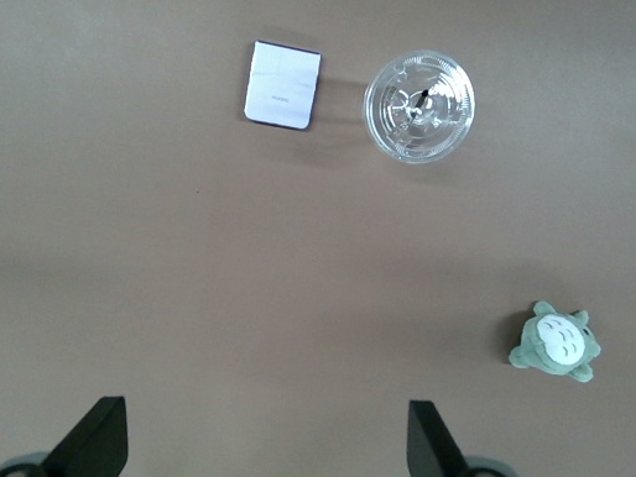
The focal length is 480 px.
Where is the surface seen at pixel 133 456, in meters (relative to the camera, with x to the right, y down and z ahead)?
(-0.254, 0.300, 0.646)

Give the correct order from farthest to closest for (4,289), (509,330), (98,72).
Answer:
(509,330)
(4,289)
(98,72)

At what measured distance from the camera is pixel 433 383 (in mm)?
655

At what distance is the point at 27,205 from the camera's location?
55.7 cm

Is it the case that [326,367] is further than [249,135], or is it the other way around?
[326,367]

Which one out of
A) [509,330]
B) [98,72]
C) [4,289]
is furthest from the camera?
[509,330]

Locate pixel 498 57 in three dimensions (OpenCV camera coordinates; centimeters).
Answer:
(21.1, -21.2, 56.4)

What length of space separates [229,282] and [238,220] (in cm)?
8.0

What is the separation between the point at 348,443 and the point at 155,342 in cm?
29.9

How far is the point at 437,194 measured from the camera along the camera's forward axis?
0.596 metres

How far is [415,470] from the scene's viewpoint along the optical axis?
0.450ft

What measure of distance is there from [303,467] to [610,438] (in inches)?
17.48

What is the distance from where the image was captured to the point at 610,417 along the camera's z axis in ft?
2.262

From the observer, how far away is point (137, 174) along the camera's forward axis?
1.837ft

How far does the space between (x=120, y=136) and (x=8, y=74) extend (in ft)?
0.454

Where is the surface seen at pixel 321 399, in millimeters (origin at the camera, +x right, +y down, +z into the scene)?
(4, 219, 648)

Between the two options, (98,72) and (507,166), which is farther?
(507,166)

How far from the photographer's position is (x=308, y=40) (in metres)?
0.544

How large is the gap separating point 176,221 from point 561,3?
51.8 cm

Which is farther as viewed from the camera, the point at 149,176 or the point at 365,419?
the point at 365,419

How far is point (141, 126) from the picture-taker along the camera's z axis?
0.548 metres

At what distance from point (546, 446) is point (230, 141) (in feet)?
2.007

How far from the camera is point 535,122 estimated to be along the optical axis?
0.585 meters
